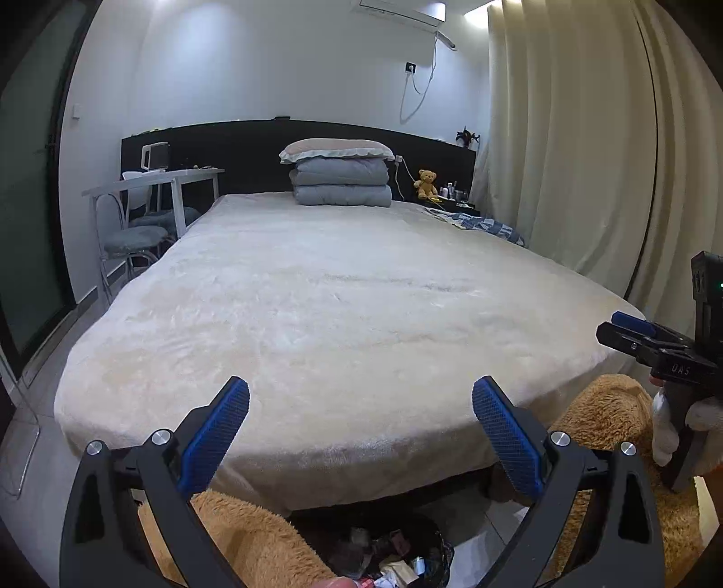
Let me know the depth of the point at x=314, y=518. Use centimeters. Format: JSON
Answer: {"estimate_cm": 45.9}
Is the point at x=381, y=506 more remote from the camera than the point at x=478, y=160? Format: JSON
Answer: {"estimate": false}
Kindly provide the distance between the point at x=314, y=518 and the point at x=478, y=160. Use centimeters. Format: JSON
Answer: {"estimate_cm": 267.9}
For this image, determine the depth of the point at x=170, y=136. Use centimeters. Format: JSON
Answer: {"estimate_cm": 142.3}
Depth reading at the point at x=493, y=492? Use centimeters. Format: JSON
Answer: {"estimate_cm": 54.5}
